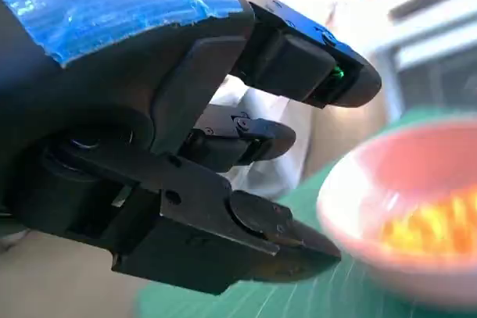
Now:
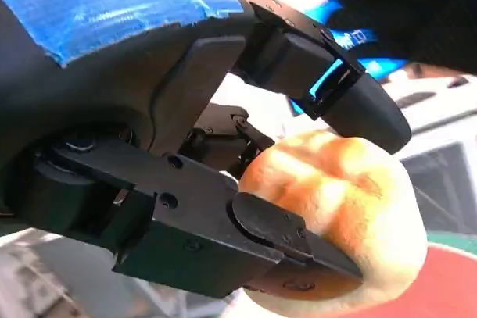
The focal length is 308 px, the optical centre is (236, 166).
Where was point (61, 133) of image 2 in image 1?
on the gripper
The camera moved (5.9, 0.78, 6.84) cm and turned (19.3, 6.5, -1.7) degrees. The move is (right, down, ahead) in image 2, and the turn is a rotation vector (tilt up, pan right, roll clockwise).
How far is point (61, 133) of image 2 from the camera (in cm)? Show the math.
In image 1: it moves with the camera, so can't triangulate
Depth by eye ≈ 5.8 cm
